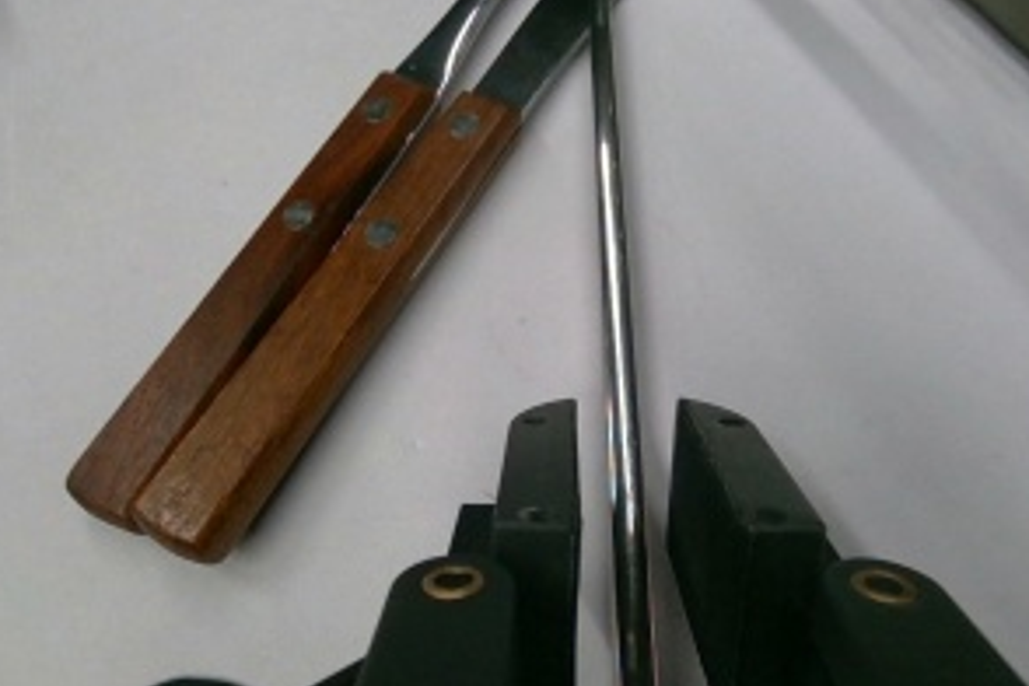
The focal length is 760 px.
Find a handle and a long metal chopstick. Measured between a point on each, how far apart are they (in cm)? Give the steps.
Handle: pixel (211, 484), depth ≈ 11.7 cm
Long metal chopstick: pixel (624, 435), depth ≈ 10.7 cm
Offset in the image plane ≈ 6.3 cm
Depth offset = 11.7 - 10.7 = 1.0 cm
Total distance = √(offset in the image plane² + depth offset²) = √(6.3² + 1.0²) = 6.4 cm
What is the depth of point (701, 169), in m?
0.143
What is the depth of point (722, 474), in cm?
8.2
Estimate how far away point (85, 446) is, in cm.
13.6
